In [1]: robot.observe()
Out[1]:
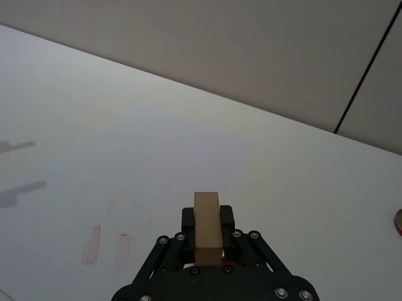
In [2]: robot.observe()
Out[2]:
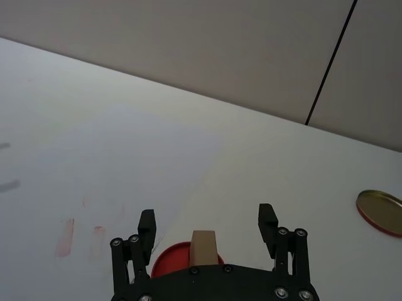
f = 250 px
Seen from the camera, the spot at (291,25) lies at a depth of 0.367 m.
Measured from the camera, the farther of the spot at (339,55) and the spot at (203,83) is the spot at (203,83).
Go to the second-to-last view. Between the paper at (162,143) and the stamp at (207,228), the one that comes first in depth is the stamp.
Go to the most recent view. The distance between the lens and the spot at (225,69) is 0.451 m.
